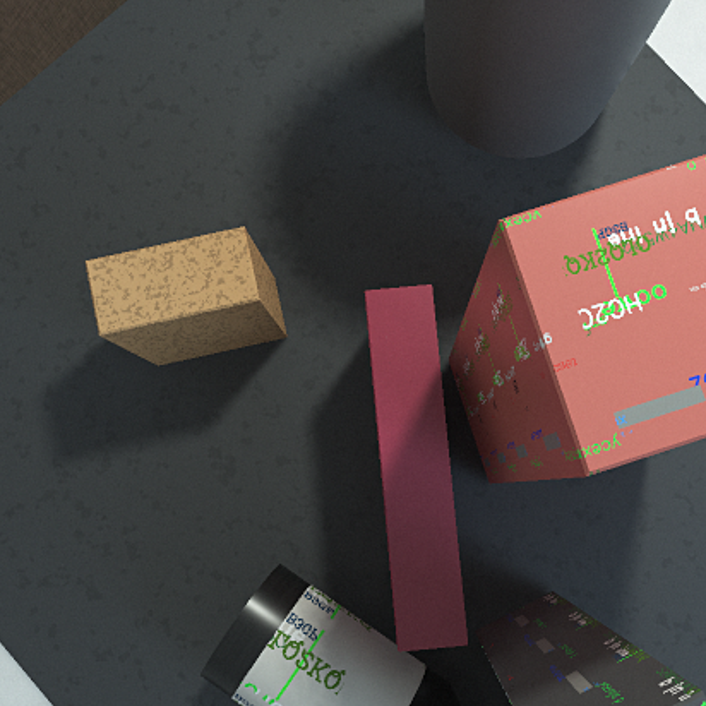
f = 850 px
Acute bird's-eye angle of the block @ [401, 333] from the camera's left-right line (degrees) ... 85°
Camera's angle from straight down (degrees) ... 10°
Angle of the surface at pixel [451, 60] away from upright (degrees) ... 2°
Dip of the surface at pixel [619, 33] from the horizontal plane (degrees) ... 89°
